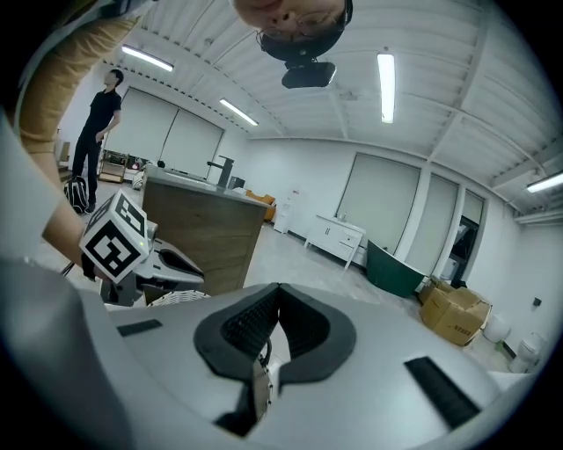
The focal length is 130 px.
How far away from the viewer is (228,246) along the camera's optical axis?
0.509 metres

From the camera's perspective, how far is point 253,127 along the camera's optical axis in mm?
4055

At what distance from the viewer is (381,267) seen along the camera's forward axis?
1843 mm

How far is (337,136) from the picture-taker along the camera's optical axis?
278.4 centimetres

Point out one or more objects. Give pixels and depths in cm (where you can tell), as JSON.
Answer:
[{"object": "person", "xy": [94, 122]}, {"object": "green tub", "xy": [392, 269], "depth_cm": 170.2}]

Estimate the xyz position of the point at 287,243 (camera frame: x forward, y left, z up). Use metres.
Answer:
(2.746, -0.141, -0.464)

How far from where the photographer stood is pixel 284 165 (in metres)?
3.834

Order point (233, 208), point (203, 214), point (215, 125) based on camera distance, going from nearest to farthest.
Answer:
1. point (203, 214)
2. point (233, 208)
3. point (215, 125)

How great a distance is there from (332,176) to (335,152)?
0.651 metres

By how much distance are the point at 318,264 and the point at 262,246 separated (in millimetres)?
983

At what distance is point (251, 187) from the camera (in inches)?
178.60

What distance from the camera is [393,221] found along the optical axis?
7.575 ft

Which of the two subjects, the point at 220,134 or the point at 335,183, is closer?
the point at 335,183

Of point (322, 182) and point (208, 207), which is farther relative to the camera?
point (322, 182)

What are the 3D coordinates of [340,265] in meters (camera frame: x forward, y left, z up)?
(2.377, -1.174, -0.876)

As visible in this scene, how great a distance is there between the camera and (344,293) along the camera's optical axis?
55.83 inches

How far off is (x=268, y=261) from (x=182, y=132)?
15.489 ft

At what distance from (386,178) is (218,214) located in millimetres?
3347
